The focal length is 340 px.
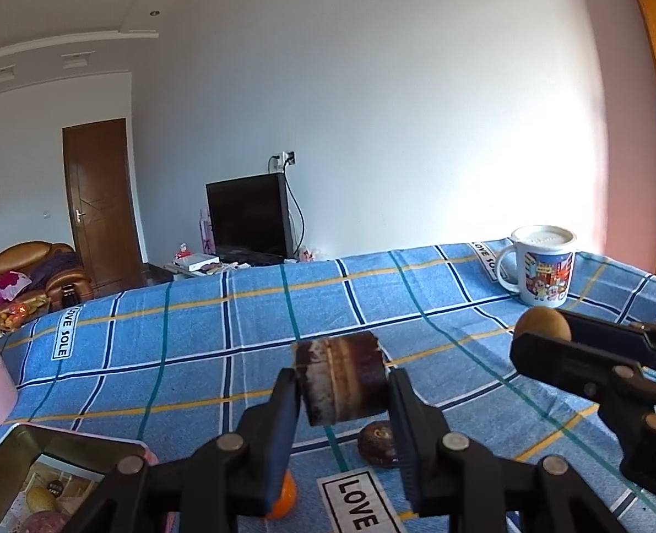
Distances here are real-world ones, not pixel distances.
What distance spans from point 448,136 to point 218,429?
122.1 cm

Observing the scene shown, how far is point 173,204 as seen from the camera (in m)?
2.972

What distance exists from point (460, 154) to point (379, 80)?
48.0 cm

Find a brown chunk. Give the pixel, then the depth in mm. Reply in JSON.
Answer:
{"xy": [340, 378], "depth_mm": 108}

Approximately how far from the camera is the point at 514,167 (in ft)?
3.299

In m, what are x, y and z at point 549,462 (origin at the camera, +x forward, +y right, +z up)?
(0.057, 0.053, -0.046)

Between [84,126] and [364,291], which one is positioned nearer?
[364,291]

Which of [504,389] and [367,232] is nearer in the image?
[504,389]

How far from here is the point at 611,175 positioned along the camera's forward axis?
0.763 m

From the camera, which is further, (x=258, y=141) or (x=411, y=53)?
(x=258, y=141)

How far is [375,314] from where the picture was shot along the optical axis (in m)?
0.399

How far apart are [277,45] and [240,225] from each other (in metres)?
1.070

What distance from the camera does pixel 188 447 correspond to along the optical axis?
211 millimetres

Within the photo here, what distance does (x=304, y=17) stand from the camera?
1.412 m

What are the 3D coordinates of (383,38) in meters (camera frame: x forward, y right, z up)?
(1.181, 0.218, 0.977)

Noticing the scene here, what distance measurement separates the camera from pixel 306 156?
165.6cm

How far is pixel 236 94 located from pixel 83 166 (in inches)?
106.45

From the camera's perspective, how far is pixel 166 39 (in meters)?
2.503
